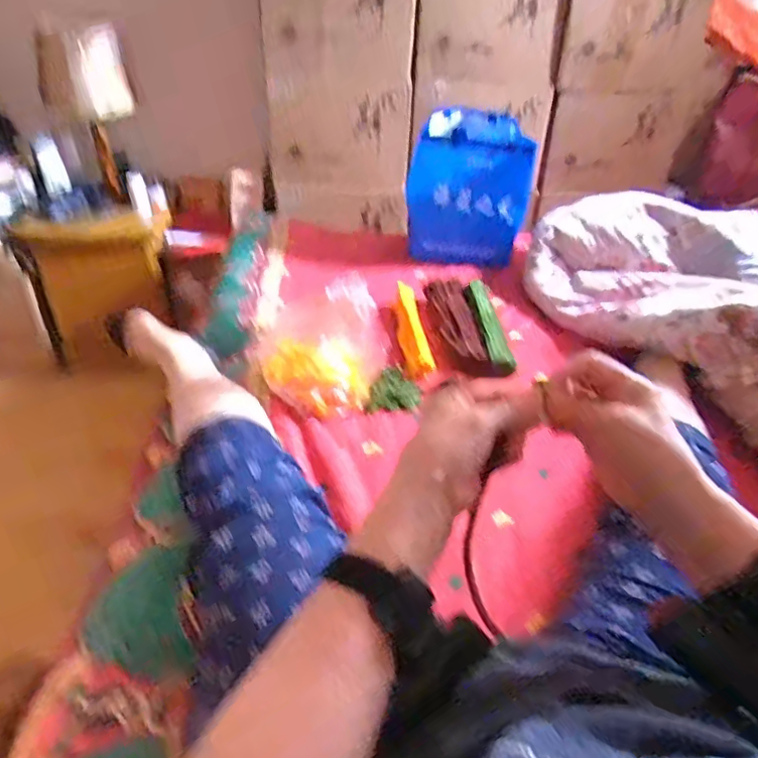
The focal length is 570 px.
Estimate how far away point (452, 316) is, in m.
1.06
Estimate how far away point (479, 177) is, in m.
1.22
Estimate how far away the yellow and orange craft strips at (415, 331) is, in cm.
107.7
